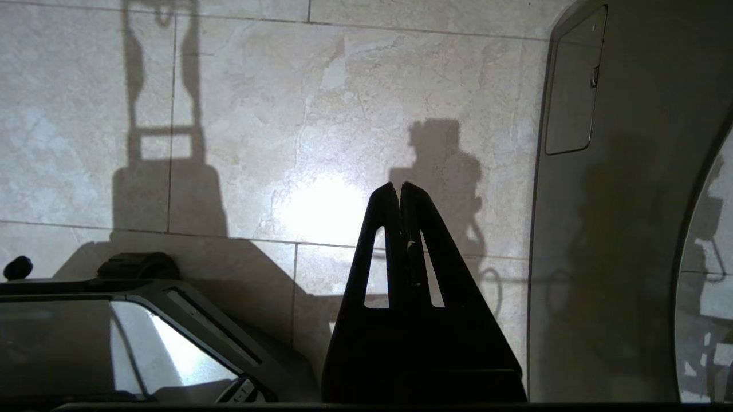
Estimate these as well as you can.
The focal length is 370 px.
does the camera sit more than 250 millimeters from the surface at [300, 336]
yes

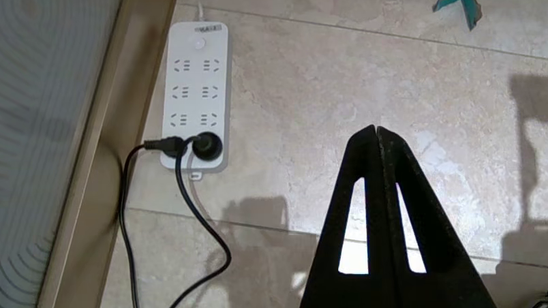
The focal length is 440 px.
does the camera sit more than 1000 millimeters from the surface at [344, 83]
no

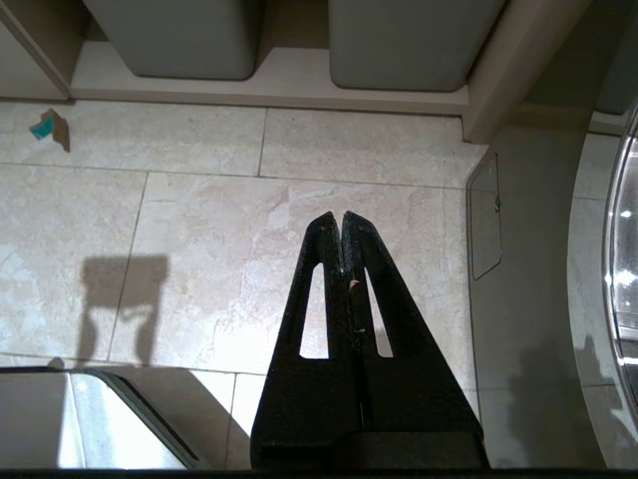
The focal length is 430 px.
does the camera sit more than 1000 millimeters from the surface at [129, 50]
no

